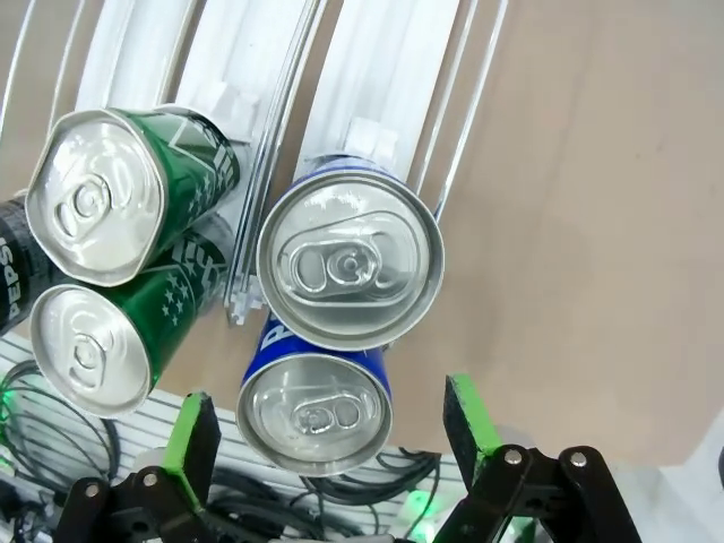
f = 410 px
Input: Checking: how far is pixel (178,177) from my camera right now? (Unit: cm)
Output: 10.9 centimeters
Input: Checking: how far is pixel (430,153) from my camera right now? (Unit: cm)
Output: 23.8 centimeters
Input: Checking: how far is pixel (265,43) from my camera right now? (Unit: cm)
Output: 20.2 centimeters
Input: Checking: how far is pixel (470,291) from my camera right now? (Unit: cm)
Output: 27.1 centimeters
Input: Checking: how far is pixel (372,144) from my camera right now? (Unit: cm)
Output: 21.2 centimeters
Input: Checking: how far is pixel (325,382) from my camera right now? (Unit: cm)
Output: 12.3 centimeters
